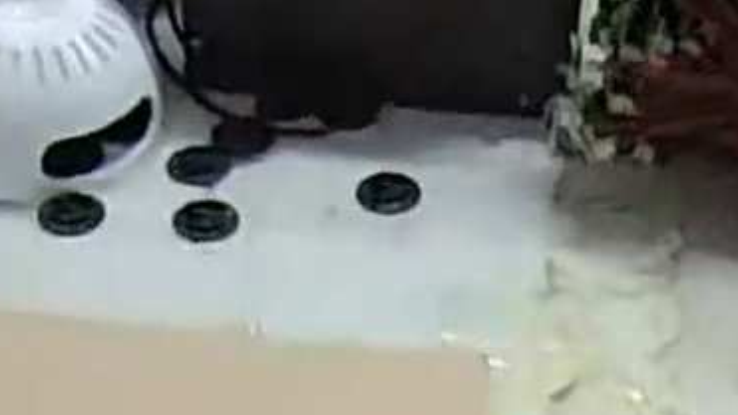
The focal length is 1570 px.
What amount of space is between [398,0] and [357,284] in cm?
12.8

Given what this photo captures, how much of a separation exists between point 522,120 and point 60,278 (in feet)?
0.672

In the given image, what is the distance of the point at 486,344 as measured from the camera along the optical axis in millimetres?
559

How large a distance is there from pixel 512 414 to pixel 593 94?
142 millimetres

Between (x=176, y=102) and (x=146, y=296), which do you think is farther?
(x=176, y=102)

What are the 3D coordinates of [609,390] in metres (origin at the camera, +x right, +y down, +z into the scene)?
(0.084, 0.064, 0.546)

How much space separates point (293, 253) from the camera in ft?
1.972

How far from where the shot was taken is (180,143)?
0.649m

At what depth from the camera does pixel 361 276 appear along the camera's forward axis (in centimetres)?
58.9

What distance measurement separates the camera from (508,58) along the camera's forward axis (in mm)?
654

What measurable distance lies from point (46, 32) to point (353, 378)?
0.621 feet

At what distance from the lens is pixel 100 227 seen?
2.020ft

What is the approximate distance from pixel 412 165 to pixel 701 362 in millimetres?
148

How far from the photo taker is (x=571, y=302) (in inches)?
22.88

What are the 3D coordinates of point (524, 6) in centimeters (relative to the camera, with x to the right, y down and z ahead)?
(6.4, -8.3, 64.5)

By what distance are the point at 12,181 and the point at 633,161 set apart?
0.248 meters

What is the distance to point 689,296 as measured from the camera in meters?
0.586

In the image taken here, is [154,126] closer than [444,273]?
No

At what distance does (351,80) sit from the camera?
0.653 metres

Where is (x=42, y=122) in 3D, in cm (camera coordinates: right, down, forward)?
(-12.8, -3.4, 61.8)

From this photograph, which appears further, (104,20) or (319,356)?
(104,20)
